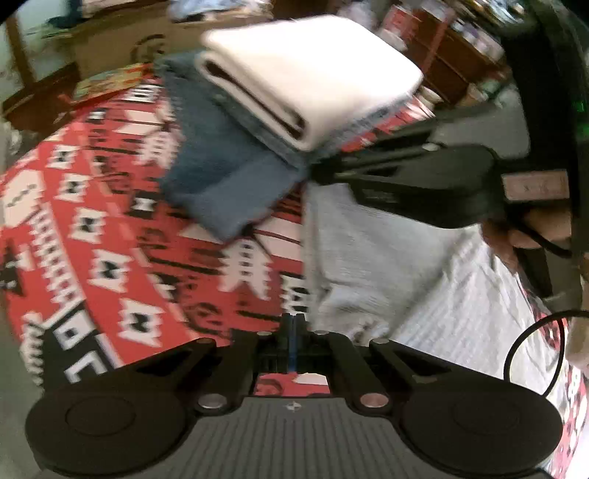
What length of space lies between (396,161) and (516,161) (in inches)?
2.56

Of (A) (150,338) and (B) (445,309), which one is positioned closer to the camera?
(A) (150,338)

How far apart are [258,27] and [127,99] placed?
15.4cm

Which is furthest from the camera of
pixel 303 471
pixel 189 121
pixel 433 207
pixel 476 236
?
pixel 476 236

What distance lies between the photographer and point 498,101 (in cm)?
90.7

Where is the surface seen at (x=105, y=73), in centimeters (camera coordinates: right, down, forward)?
(-80.4, -78.3, 75.3)

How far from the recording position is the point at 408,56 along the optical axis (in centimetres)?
126.1

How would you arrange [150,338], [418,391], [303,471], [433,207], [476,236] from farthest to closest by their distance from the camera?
[476,236] > [150,338] > [433,207] > [418,391] > [303,471]

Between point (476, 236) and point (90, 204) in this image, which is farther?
point (476, 236)

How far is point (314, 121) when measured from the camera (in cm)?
17.0

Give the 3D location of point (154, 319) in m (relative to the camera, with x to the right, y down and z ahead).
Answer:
(-0.093, 0.041, 0.162)

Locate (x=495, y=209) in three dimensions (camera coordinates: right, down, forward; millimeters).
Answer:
(87, -21, 94)

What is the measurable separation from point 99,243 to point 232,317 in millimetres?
117

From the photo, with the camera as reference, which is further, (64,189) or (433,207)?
(64,189)

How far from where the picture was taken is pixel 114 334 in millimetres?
150

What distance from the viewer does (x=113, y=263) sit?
16.6cm

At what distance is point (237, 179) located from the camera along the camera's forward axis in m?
0.18

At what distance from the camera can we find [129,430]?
0.04m

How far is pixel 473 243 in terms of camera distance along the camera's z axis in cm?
25.2

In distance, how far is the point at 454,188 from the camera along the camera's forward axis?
0.302 feet

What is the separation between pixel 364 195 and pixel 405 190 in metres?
0.03

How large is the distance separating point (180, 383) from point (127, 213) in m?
0.17

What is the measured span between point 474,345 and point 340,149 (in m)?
0.23
